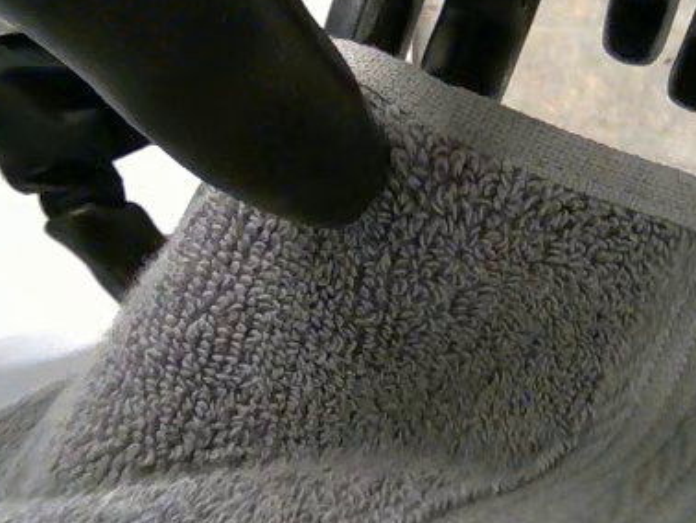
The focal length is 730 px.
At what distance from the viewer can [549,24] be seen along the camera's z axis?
766 mm

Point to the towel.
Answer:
(568, 439)

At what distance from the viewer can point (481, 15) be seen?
13.7cm

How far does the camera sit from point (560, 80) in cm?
77.1

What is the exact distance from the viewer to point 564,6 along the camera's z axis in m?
0.744

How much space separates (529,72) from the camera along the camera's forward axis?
31.68 inches

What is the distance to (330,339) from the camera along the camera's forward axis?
115 millimetres

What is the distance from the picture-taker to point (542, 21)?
2.527ft
